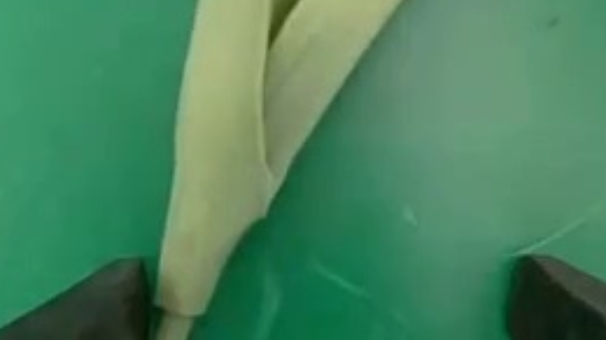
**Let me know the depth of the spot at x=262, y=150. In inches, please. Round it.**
4 inches

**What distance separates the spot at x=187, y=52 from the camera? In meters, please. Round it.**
0.10 meters

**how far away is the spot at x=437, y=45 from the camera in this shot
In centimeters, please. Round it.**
10 centimeters

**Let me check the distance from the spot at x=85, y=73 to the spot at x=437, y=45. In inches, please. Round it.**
2 inches

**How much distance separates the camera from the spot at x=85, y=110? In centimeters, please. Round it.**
10 centimeters

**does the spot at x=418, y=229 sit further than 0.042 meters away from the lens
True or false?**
true

